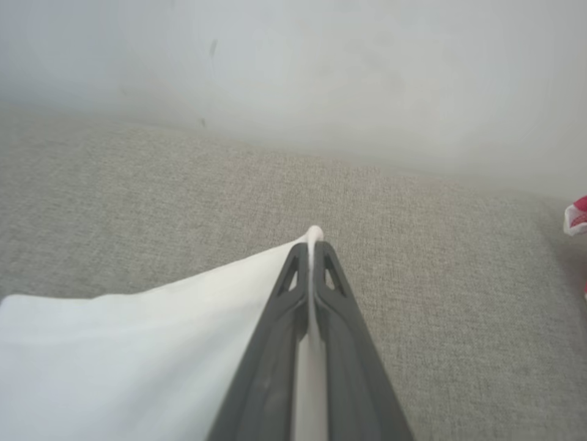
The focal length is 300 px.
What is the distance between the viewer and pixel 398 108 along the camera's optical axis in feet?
1.042

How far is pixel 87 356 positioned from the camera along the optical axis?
0.113 metres

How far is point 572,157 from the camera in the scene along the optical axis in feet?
1.012

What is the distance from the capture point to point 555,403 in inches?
4.35

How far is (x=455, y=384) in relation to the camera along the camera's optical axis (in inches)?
4.50

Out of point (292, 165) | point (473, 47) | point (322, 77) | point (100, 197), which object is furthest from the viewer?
point (322, 77)

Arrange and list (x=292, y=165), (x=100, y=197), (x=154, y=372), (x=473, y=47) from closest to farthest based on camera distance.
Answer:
(x=154, y=372) < (x=100, y=197) < (x=292, y=165) < (x=473, y=47)

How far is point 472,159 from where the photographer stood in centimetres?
33.9

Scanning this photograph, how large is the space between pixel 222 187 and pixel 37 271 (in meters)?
0.094

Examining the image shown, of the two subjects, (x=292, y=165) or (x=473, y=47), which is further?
(x=473, y=47)

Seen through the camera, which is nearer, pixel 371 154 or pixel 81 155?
pixel 81 155

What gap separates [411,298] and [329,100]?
252mm

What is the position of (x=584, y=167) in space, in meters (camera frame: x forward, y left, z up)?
(0.313, -0.335, 0.063)

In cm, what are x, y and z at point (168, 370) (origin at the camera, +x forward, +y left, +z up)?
(11.1, 4.7, -5.6)

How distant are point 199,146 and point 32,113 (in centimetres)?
12.1

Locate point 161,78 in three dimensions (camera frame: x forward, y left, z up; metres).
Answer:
(0.352, 0.145, 0.156)

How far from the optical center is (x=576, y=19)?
22.6 centimetres

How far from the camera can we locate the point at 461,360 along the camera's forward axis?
121 mm

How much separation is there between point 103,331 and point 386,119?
1.032 ft

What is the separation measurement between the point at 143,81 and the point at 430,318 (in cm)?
38.2

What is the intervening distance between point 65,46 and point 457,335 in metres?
0.457

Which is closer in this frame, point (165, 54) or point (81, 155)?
point (81, 155)

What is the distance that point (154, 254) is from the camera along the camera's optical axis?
0.480 feet
